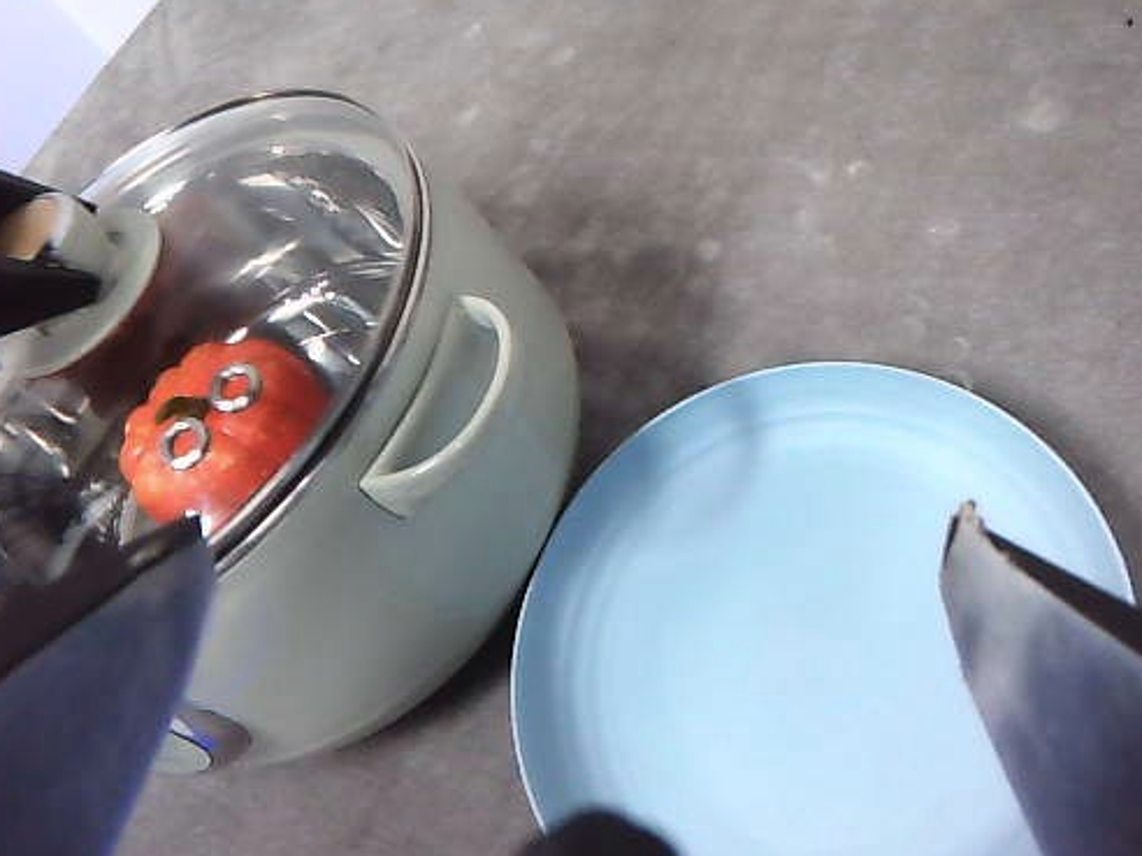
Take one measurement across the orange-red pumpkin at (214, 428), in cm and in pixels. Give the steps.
True span ≈ 8.2 cm
Edge pixels: (139, 504), (293, 350)
Span in pixels = sqrt((293 - 139)^2 + (504 - 350)^2) = 218 px
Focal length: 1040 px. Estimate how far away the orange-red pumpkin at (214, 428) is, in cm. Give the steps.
Depth = focal length * true span / span in pixels = 1040 * 8.2 / 218 = 39.1 cm
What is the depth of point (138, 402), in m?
0.445
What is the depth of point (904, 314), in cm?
40.7
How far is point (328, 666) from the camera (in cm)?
34.7
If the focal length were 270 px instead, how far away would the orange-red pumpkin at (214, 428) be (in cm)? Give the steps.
Depth = focal length * true span / span in pixels = 270 * 8.2 / 218 = 10.2 cm
